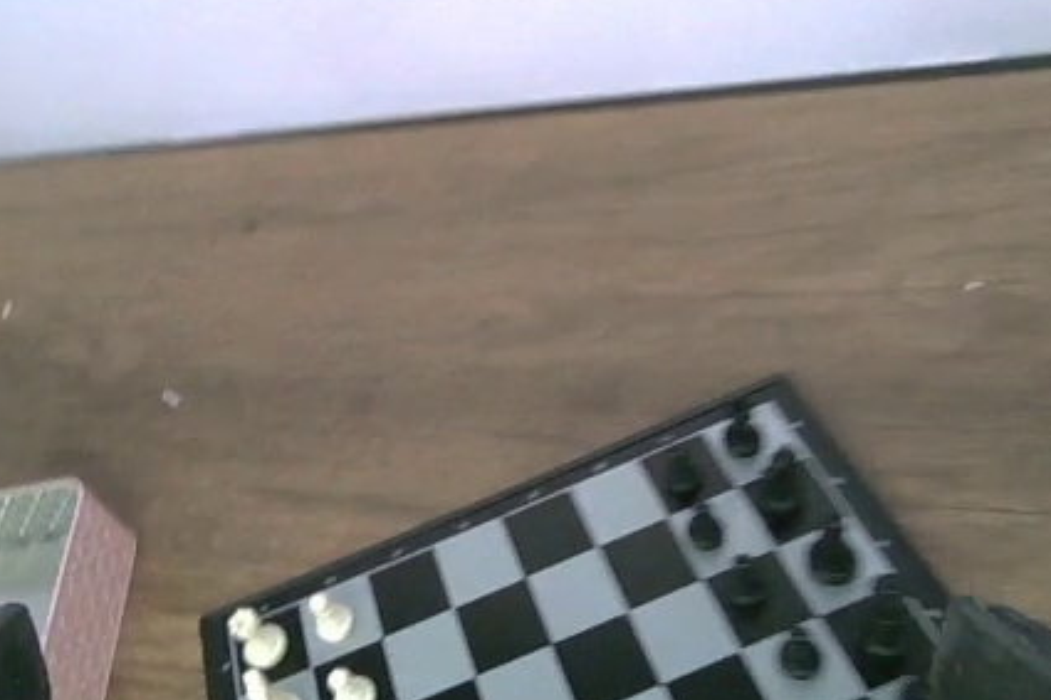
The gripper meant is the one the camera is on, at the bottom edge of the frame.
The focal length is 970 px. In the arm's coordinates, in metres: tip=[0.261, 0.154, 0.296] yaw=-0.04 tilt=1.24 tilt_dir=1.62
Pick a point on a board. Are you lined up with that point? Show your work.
Board: pixel (597, 669)
Going straight down, the gripper lands: below the image
Offset right in the image ≈ -0.027 m
Offset up in the image ≈ 0.123 m
Image right, in the arm's axes = (cos(yaw), sin(yaw)) = (cos(-0.04), sin(-0.04)) = (0.999, -0.040)
Image up, in the arm's axes = (-sin(yaw), cos(yaw)) = (0.040, 0.999)
Move = offset right × image right + offset up × image up = -0.027 × (0.999, -0.040) + 0.123 × (0.040, 0.999) = (-0.022, 0.124) m
Target = tip + move = (0.261, 0.154) + (-0.022, 0.124) = (0.239, 0.278) m
Length of the move = √((-0.022)² + 0.124²) = 0.126 m
Lined up (within 0.02 m)? 0.126 ≥ 0.02, so no
